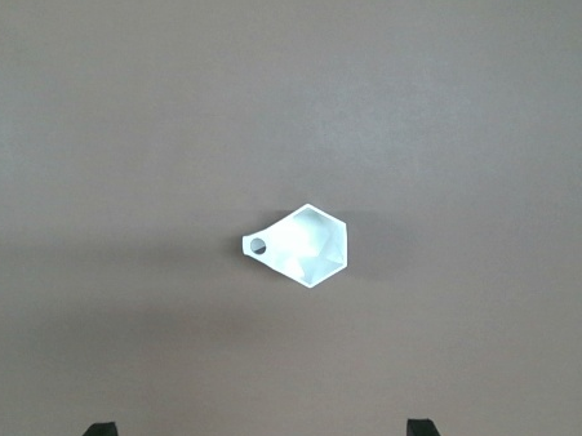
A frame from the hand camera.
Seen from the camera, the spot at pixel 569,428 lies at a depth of 0.629 meters.
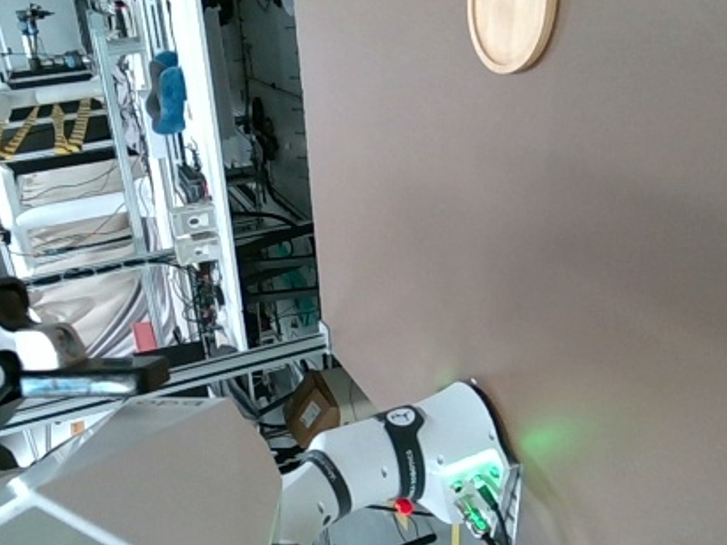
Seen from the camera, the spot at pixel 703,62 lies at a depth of 0.543 meters.
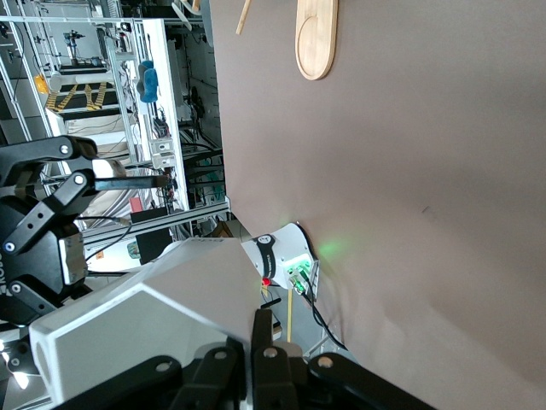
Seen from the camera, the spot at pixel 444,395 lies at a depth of 0.625 meters.
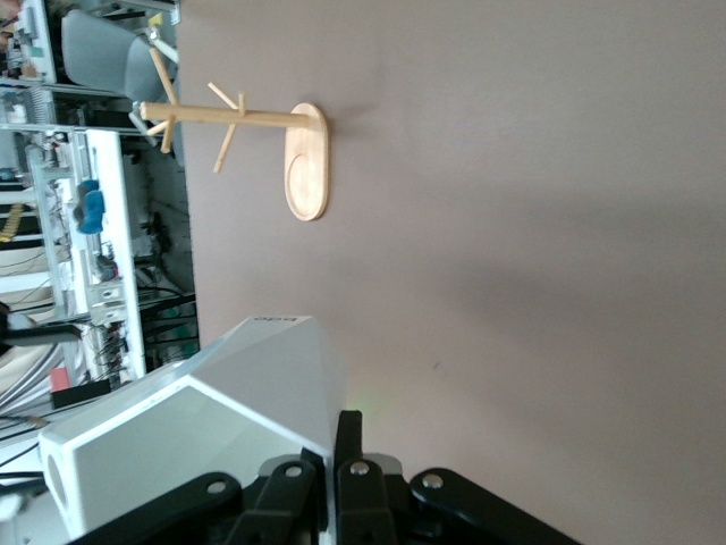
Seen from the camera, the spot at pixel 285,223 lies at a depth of 0.972 meters.
